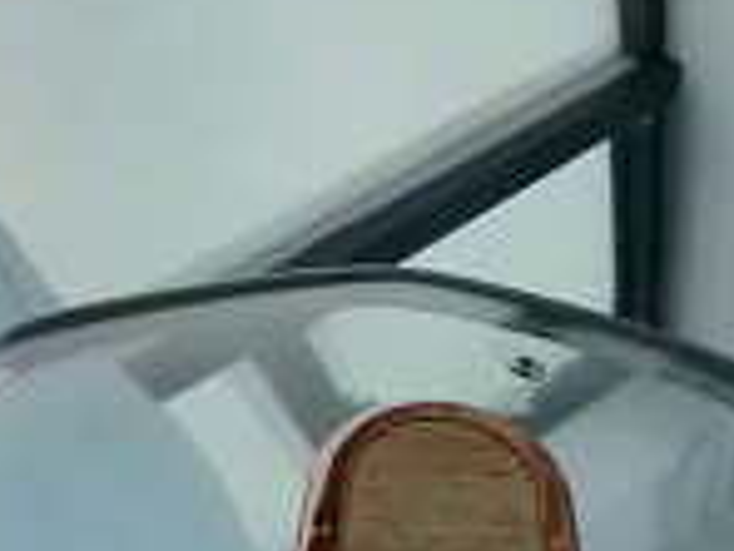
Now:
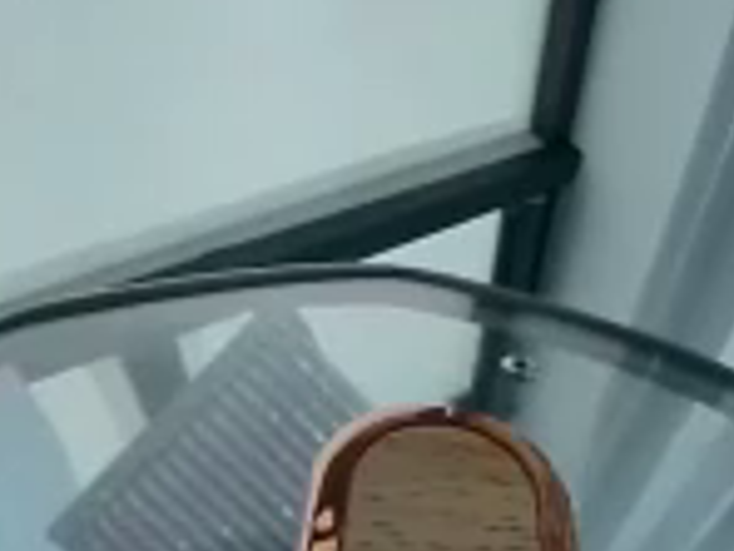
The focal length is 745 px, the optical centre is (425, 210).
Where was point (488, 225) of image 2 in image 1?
[598, 157]
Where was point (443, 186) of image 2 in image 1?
[545, 125]
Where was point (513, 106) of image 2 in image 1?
[599, 30]
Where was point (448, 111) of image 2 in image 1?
[534, 49]
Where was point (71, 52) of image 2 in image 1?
[139, 68]
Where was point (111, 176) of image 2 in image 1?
[207, 182]
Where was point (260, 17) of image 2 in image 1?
out of view
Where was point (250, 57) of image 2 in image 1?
[317, 35]
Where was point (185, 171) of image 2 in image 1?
[279, 163]
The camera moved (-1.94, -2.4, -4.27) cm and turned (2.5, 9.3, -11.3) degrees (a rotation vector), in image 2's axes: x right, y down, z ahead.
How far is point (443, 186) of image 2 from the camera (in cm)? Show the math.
Match in image 1: (545, 125)
Lens distortion: small
Without the rotation = (545, 125) rotated by (-2.5, -9.3, 11.3) degrees = (434, 172)
Shift in y = 172 − 186 = -14 px
Pixels from centre = 172 − 210 = -38 px
Depth = (focal length × move down − pixels from centre × move ahead) ÷ shift = (745 × (-2.4) − (-38) × (-4.27)) ÷ (-14) = (-1788 − 162.26) ÷ (-14) = -1950.26 ÷ (-14) = 139.3 cm
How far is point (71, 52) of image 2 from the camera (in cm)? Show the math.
Match in image 1: (139, 68)
Lens distortion: too large to triangulate
Estimated depth ≈ 95.6 cm
